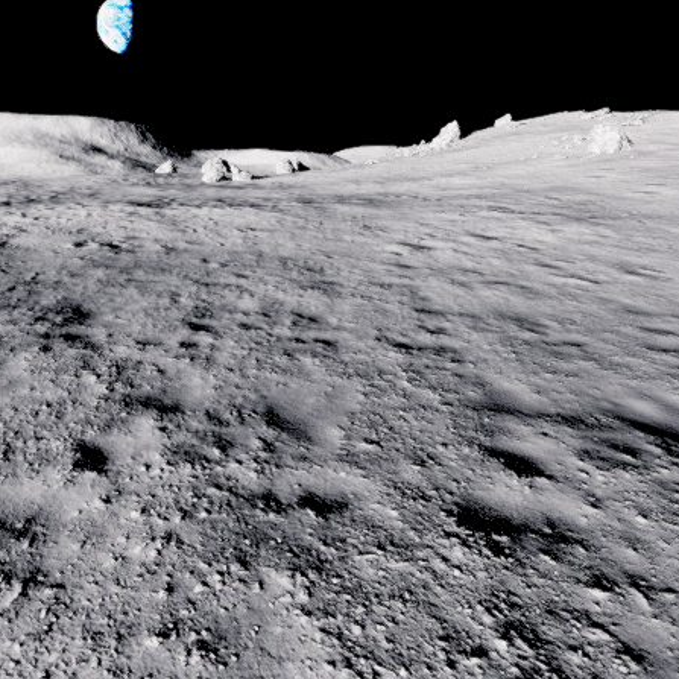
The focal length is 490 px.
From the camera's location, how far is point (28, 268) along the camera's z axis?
1291 centimetres

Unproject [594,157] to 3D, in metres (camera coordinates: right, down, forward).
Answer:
(20.98, -14.99, 40.05)

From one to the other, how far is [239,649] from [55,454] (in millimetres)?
2907

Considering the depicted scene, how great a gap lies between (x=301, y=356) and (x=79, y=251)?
1145 centimetres

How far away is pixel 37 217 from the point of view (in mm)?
23286

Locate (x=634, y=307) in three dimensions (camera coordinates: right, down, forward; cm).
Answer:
(610, -66, 1009)

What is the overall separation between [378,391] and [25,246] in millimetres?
14985

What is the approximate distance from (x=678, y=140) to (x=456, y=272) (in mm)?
39923

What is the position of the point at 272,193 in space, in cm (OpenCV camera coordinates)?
(-550, -1205, 4008)

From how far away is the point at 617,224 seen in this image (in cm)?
1938

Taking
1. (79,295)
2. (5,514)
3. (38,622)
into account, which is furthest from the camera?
(79,295)

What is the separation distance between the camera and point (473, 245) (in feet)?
53.3

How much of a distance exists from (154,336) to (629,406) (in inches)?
274

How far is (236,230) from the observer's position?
776 inches

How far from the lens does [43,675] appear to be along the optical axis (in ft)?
8.68

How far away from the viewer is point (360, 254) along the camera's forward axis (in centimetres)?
1511

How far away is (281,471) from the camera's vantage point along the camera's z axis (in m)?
4.50

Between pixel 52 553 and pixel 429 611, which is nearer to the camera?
pixel 429 611

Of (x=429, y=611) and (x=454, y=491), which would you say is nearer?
(x=429, y=611)

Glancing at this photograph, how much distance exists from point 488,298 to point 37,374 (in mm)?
8506

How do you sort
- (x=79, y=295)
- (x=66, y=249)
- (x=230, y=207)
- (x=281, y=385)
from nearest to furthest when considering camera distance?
(x=281, y=385)
(x=79, y=295)
(x=66, y=249)
(x=230, y=207)

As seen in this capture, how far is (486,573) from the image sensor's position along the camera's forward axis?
3.42 metres

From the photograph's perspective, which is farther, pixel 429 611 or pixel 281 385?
pixel 281 385
